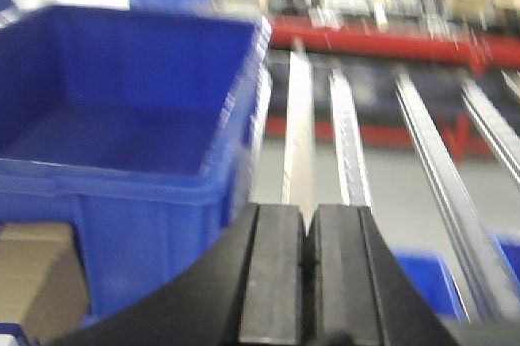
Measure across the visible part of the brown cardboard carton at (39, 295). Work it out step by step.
Actual size: about 8.8 cm
Endpoints: (39, 223), (39, 341)
Apparent size = 341 - 223 = 118 px
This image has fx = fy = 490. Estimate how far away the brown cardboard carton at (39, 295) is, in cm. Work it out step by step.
Depth = focal length * actual size / apparent size = 490 * 8.8 / 118 = 36.5 cm
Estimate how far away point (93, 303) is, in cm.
44.8
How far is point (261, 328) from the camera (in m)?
0.08
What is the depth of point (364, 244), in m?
0.10
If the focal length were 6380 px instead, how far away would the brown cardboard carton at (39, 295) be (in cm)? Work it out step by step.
Depth = focal length * actual size / apparent size = 6380 * 8.8 / 118 = 475.8 cm
